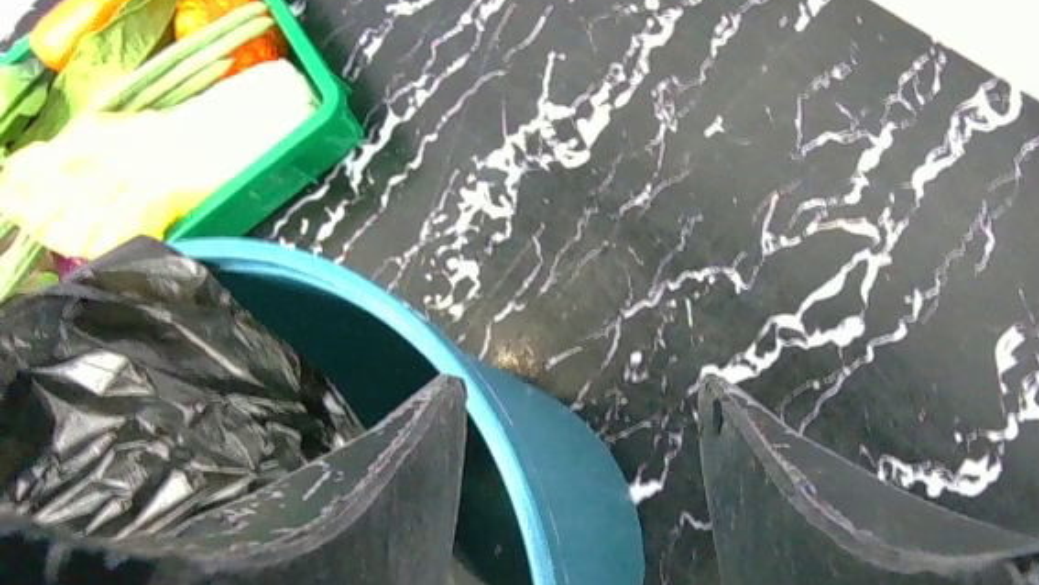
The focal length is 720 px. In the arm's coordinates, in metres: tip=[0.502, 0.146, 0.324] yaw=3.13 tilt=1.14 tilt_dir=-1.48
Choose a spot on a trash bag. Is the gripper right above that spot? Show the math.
Trash bag: pixel (153, 406)
Going straight down, the gripper lands at: (700, 460)
Error right in the image ≈ -0.142 m
Error up in the image ≈ 0.005 m
Image right, in the arm's axes = (cos(yaw), sin(yaw)) = (cos(3.13), sin(3.13)) = (-1.000, 0.012)
Image up, in the arm's axes = (-sin(yaw), cos(yaw)) = (-0.012, -1.000)
Move = error right · image right + error up · image up = -0.142 · (-1.000, 0.012) + 0.005 · (-0.012, -1.000) = (0.142, -0.007) m
Target = tip + move = (0.502, 0.146) + (0.142, -0.007) = (0.644, 0.139) m
Length of the move = √(0.142² + (-0.007)²) = 0.142 m
Lined up (within 0.02 m)? 0.142 ≥ 0.02, so no
